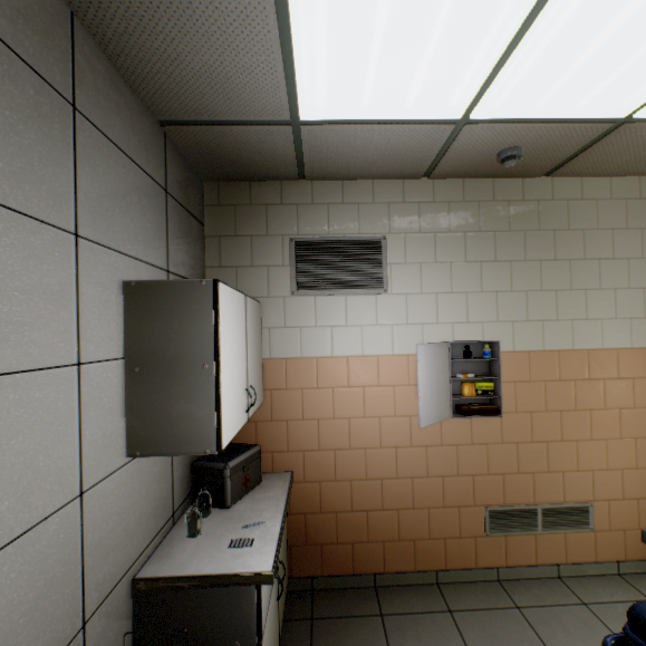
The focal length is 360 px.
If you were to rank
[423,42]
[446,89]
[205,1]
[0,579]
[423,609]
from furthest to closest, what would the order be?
[423,609], [446,89], [423,42], [205,1], [0,579]

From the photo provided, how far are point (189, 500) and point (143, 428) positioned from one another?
3.45 ft

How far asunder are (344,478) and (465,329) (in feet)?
5.13

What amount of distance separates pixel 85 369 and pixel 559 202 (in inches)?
137

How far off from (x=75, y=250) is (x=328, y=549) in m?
2.74

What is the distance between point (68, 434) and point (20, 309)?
0.48m

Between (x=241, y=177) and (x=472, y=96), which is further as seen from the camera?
(x=241, y=177)

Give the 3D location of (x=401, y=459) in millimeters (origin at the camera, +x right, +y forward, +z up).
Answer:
(639, 2871, -1110)

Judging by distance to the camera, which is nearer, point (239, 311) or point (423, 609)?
point (239, 311)

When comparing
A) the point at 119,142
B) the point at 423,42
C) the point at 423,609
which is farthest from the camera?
the point at 423,609

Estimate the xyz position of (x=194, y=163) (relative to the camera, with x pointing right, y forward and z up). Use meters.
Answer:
(-0.92, 2.62, 1.15)

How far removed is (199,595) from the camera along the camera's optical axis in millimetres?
1620

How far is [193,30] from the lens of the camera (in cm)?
149

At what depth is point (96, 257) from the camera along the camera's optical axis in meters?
1.50

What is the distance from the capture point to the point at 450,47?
1.58 metres

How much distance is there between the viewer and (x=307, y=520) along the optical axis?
2.85m

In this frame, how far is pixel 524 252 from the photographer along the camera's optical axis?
9.61 ft

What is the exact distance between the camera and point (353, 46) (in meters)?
1.57

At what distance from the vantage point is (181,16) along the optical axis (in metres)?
1.42

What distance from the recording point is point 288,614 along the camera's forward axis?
8.48 ft

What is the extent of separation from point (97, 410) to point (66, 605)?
67cm

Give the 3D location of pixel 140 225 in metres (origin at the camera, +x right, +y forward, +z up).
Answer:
(-0.94, 1.87, 0.50)

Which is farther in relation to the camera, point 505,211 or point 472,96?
point 505,211
